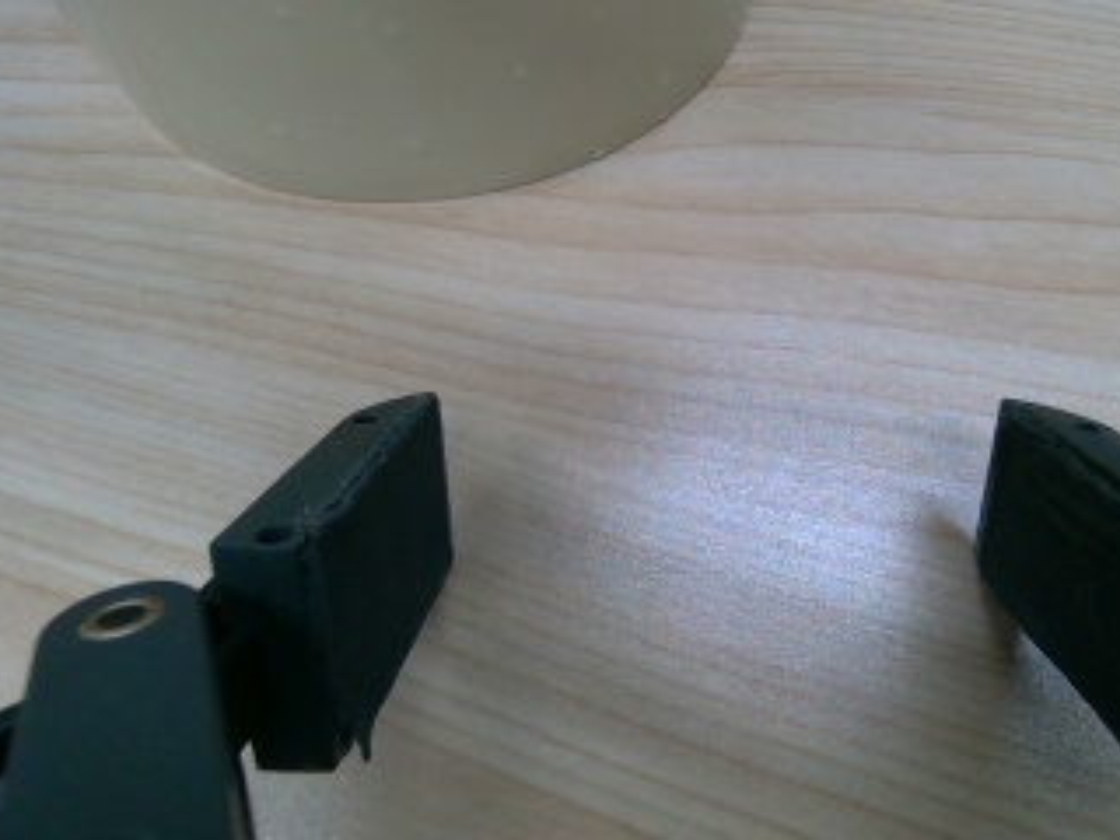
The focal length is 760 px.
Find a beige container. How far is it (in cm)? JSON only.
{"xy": [379, 99], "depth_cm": 11.4}
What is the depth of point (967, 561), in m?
0.103
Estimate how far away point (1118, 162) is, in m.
0.139
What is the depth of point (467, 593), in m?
0.100
